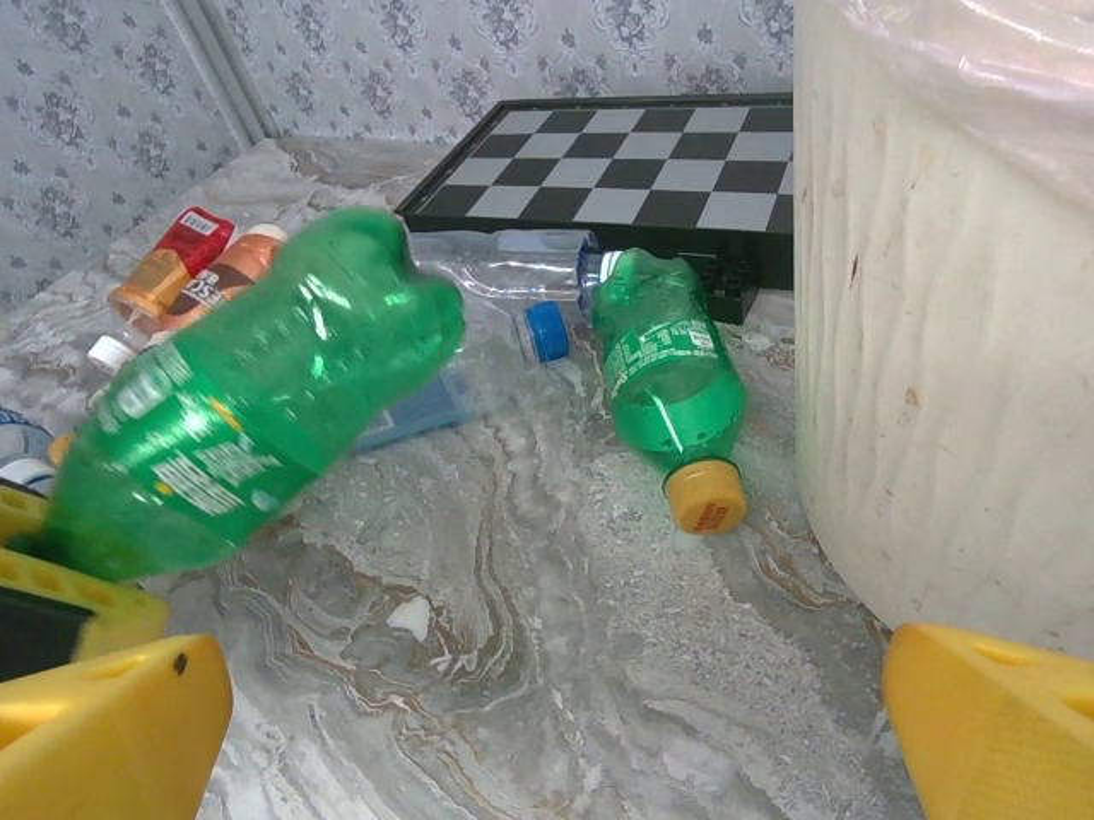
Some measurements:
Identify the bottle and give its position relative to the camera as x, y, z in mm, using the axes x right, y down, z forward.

(-78, 2, 178)

